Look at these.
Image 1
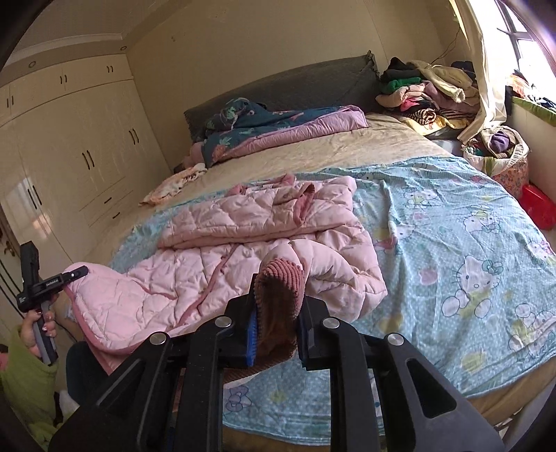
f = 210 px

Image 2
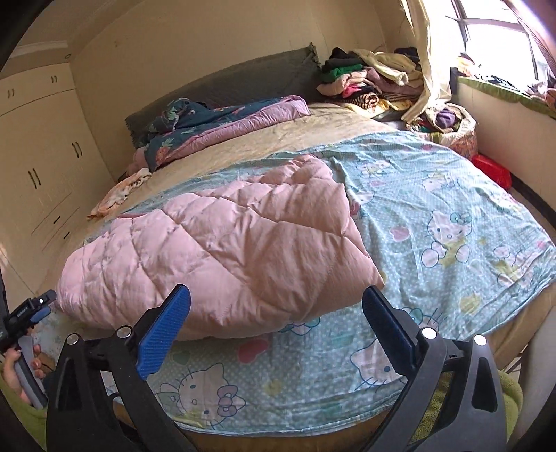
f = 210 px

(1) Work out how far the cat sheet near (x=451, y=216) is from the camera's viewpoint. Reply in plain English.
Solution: The camera is 26.5 centimetres from the cat sheet near (x=451, y=216).
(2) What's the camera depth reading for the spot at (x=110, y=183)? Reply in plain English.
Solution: I'd say 225.2 centimetres.
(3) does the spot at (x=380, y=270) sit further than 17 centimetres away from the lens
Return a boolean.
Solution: True
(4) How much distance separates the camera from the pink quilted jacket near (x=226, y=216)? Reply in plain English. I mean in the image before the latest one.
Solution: Estimated at 47.3 centimetres.
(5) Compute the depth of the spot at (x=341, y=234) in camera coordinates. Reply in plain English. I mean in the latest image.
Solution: Somewhere near 16.7 centimetres.
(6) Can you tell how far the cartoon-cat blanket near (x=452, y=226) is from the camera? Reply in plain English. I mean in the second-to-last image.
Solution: It's about 30.1 centimetres away.
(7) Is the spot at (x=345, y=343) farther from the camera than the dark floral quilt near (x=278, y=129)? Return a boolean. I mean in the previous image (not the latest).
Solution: False
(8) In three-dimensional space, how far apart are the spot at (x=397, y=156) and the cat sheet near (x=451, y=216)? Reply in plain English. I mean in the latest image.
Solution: It's about 27.0 centimetres.
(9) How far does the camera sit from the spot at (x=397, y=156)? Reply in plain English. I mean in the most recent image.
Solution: It's roughly 47.4 centimetres from the lens.
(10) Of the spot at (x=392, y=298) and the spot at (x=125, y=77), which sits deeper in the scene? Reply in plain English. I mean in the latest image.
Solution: That would be the spot at (x=125, y=77).
